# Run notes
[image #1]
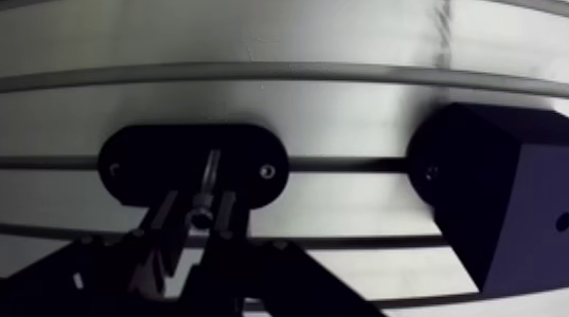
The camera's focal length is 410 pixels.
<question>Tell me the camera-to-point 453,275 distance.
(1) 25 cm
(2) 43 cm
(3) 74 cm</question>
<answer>(1)</answer>
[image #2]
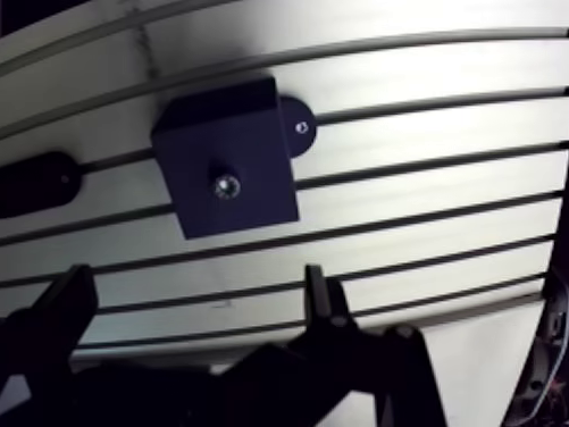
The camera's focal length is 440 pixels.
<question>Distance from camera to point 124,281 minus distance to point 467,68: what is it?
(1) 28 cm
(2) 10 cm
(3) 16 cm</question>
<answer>(2)</answer>
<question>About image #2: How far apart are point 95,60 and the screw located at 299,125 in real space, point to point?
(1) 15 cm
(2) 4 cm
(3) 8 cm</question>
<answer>(1)</answer>
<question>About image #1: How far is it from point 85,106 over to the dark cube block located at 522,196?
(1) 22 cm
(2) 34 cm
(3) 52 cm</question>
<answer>(1)</answer>
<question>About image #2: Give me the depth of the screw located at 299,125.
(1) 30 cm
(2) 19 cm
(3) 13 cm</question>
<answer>(1)</answer>
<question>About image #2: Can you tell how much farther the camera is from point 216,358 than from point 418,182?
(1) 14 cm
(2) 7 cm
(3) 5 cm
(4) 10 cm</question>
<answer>(4)</answer>
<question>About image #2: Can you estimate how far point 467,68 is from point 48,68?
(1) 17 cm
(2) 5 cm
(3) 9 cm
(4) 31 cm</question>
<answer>(4)</answer>
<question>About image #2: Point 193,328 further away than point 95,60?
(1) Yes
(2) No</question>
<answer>(1)</answer>
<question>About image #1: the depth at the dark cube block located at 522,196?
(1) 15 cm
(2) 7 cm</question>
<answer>(1)</answer>
